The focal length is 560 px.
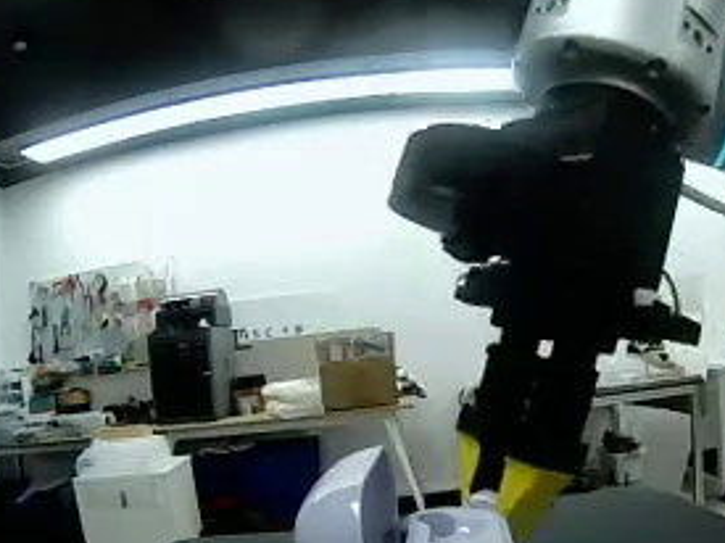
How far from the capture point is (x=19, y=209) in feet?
11.738

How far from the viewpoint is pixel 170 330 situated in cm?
276.2

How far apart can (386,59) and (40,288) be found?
8.689ft

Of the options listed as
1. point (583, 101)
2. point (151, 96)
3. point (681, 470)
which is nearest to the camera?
point (583, 101)

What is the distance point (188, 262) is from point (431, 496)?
199.7 cm

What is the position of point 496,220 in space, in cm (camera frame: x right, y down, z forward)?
(4.6, -1.8, 18.8)

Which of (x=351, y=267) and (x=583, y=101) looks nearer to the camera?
(x=583, y=101)

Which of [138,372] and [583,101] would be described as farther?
[138,372]

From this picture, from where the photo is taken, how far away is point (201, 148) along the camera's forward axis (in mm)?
3480

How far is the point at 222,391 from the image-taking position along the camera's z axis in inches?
109.64

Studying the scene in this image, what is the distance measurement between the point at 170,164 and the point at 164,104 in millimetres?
585

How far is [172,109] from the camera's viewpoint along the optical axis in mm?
2977

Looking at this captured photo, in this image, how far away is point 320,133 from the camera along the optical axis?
3429 mm

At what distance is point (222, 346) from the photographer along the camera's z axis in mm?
2865

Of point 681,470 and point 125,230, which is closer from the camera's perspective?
point 681,470

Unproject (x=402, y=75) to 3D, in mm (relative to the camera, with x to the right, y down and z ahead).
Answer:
(177, -1068, 2887)

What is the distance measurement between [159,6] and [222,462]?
2.656 m

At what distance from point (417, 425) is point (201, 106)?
7.151ft

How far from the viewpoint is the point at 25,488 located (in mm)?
2803

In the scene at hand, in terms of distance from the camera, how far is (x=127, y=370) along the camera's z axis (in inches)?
124.06

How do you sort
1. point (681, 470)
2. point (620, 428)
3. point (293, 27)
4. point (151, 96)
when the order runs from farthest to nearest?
point (293, 27)
point (151, 96)
point (620, 428)
point (681, 470)

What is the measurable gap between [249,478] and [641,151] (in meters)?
2.813

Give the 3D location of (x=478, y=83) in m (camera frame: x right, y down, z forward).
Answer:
(0.608, -1.080, 2.977)
